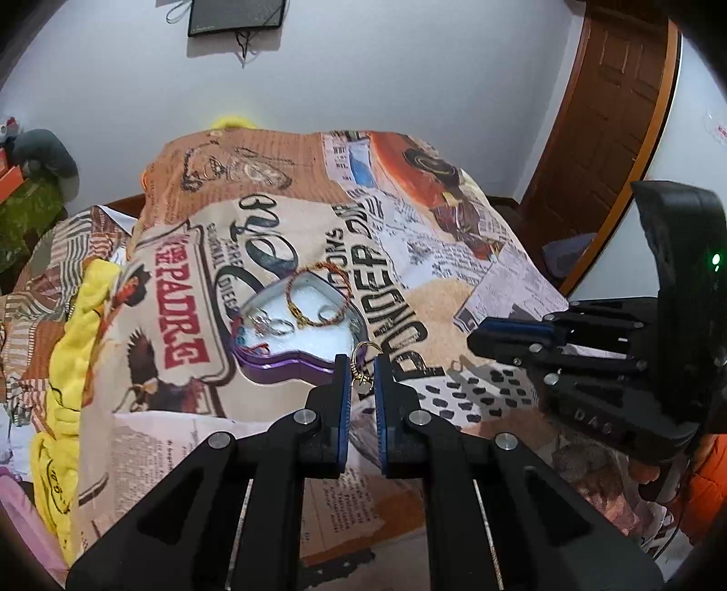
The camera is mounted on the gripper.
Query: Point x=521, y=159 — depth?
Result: Around 67.8 inches
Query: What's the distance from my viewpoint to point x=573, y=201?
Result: Around 57.2 inches
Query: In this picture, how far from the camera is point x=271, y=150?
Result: Around 22.1 inches
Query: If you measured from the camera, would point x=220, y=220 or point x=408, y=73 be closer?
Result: Point x=220, y=220
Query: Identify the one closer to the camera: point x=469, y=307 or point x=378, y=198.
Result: Point x=469, y=307
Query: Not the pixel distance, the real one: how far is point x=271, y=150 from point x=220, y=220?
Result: Around 12.4 inches
